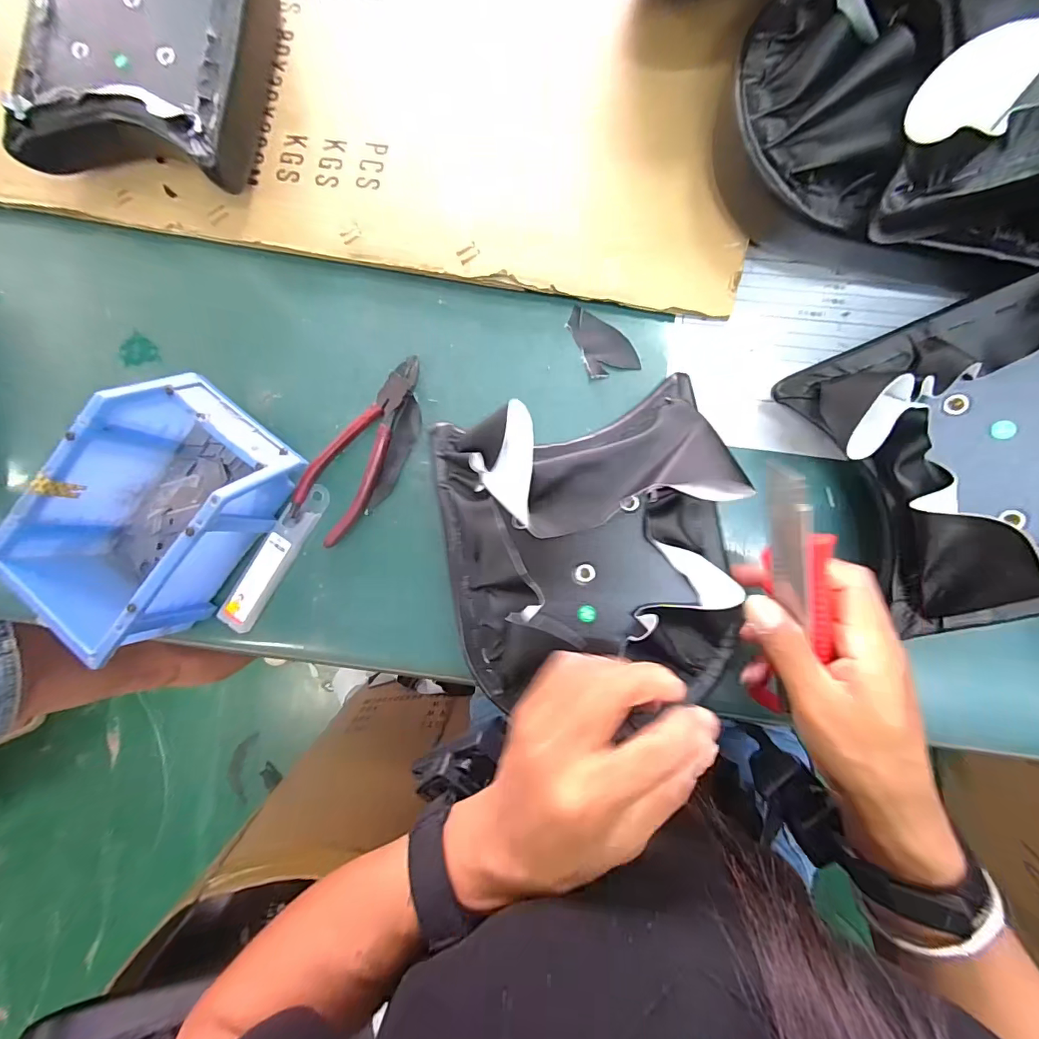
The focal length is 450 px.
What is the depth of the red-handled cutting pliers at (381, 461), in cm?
34.6
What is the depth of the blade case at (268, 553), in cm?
34.9
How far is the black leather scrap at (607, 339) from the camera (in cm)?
33.4
